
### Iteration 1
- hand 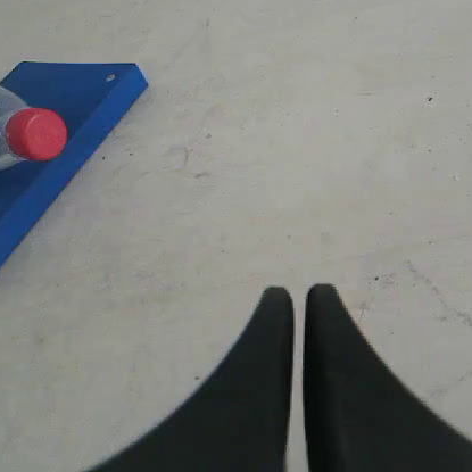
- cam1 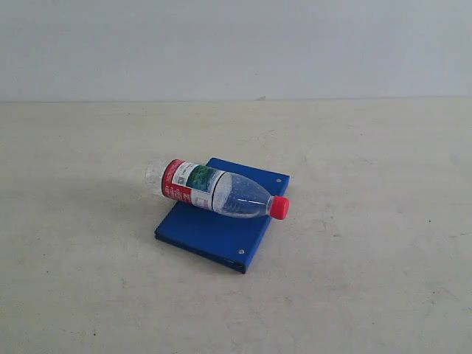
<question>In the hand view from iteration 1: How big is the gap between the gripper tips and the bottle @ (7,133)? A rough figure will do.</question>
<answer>The Euclidean distance from the gripper fingertips to the bottle @ (7,133) is 0.29 m.</answer>

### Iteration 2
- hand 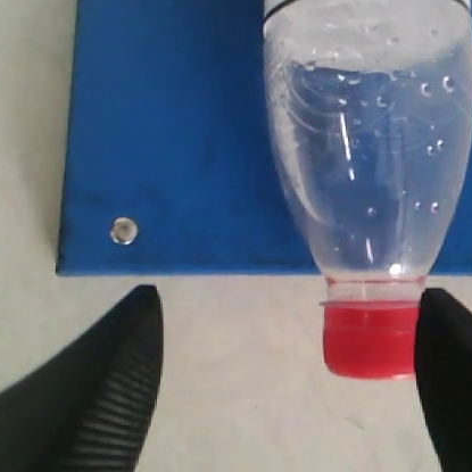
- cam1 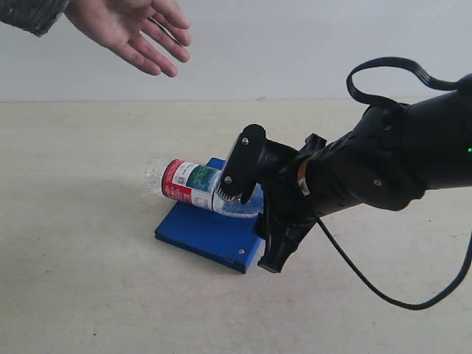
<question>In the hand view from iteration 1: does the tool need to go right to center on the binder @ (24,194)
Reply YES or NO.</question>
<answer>NO</answer>
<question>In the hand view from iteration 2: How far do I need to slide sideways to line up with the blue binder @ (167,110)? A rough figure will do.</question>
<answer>In the left-right direction, the blue binder @ (167,110) is displaced from the claw by 0.04 m to the left.</answer>
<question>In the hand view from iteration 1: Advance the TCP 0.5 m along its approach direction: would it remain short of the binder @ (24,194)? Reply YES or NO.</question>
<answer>NO</answer>
